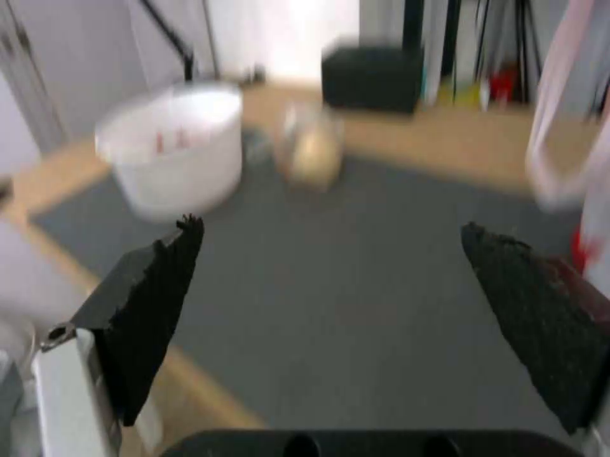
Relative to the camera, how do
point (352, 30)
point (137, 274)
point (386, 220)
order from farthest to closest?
point (352, 30), point (386, 220), point (137, 274)

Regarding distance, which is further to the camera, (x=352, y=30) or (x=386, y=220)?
(x=352, y=30)

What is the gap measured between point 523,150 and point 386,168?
9.11 inches

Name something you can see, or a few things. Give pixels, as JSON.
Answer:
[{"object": "bowl", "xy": [171, 149]}]

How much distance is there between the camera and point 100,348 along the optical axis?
0.074 m

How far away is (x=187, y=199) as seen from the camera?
1.531 feet

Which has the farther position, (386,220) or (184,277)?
(386,220)

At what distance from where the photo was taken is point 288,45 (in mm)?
873

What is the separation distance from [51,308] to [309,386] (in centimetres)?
117.5

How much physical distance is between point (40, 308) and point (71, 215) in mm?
724

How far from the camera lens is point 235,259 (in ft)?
1.355

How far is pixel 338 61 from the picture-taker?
0.659 m

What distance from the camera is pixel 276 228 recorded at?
1.479ft

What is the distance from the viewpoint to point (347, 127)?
657mm

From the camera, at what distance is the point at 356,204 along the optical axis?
18.42 inches

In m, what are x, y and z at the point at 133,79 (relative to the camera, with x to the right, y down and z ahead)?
(-0.667, -0.420, 1.191)

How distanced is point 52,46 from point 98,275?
84.2 cm

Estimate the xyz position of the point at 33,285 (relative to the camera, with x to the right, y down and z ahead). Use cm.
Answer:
(-89.1, 15.3, 100.3)
